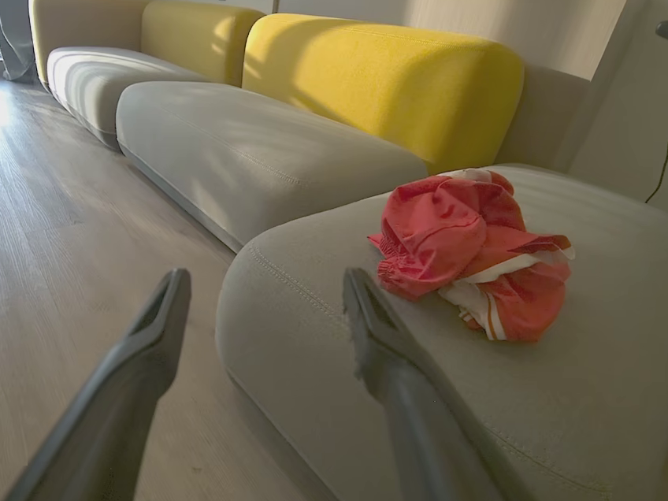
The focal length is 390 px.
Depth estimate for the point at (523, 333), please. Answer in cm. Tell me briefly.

Around 42.2 cm.

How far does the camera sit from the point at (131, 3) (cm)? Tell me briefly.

Its depth is about 215.9 cm.

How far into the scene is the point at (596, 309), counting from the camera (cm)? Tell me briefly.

That's 53.8 cm.

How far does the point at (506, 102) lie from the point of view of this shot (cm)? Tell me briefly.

117.4 cm, roughly.

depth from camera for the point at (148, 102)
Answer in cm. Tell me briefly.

Its depth is about 123.7 cm.

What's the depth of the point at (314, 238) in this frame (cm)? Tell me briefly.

Its depth is about 57.8 cm.

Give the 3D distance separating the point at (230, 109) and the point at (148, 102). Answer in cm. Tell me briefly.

My estimate is 33.5 cm.

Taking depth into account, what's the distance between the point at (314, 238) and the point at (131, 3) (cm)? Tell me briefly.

That's roughly 251.2 cm.

